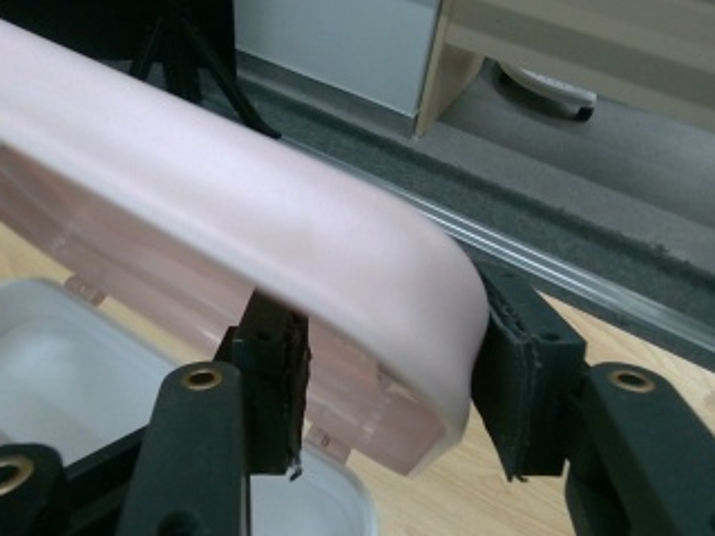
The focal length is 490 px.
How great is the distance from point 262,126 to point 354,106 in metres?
0.315

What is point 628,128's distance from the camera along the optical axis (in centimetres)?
171.4

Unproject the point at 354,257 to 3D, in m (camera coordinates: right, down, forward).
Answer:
(-0.001, -0.002, 0.074)

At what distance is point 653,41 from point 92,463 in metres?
1.422

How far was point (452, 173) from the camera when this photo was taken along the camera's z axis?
147.5 centimetres

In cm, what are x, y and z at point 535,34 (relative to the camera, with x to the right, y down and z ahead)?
(45.8, -60.4, 126.2)

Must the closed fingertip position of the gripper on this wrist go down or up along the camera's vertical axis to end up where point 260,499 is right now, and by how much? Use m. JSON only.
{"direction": "down", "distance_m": 0.094}

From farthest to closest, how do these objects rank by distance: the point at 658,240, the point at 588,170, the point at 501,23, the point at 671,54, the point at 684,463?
the point at 588,170 → the point at 658,240 → the point at 501,23 → the point at 671,54 → the point at 684,463

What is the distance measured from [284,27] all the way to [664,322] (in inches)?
54.31

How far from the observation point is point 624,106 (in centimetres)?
180.7

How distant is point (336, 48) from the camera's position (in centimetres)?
150.9

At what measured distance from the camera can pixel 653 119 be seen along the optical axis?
1.764 meters

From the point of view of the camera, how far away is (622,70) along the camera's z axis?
122.3 centimetres

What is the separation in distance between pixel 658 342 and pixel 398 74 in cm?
100.7

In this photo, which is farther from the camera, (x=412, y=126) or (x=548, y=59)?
(x=412, y=126)

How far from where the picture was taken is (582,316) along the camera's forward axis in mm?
425

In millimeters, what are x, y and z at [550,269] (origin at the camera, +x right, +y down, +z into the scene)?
(495, 3, 1260)

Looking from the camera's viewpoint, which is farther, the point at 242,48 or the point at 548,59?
the point at 242,48

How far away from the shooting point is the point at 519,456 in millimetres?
77

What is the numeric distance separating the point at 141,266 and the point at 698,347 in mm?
1307

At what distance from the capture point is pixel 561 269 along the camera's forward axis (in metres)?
1.264

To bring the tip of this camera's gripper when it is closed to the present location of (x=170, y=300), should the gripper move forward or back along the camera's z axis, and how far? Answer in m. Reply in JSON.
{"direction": "forward", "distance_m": 0.107}

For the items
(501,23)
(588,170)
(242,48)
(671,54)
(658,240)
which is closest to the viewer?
(671,54)

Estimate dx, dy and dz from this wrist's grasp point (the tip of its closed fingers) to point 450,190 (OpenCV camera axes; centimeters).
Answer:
(26.2, -23.1, 130.8)

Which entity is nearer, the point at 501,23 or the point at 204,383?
the point at 204,383

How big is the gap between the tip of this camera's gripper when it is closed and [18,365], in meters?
0.218

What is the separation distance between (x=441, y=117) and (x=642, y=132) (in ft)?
2.312
